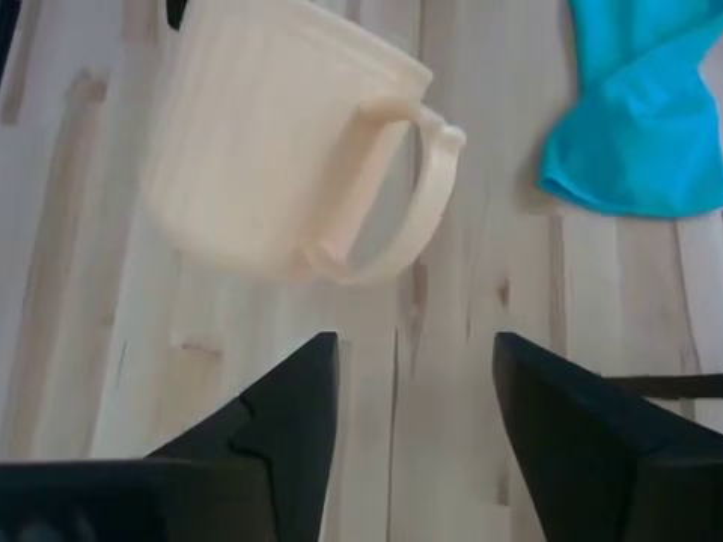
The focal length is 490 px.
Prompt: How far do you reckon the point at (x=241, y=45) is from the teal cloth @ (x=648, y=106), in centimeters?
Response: 37.1 centimeters.

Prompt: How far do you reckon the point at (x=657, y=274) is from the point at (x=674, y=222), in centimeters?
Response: 4.8 centimeters.

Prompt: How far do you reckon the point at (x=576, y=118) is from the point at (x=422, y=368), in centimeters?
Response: 24.0 centimeters.

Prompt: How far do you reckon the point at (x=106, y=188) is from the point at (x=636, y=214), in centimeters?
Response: 44.1 centimeters.

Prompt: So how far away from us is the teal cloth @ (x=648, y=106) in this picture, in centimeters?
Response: 38.7 centimeters.

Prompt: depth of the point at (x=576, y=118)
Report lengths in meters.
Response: 0.397 meters.

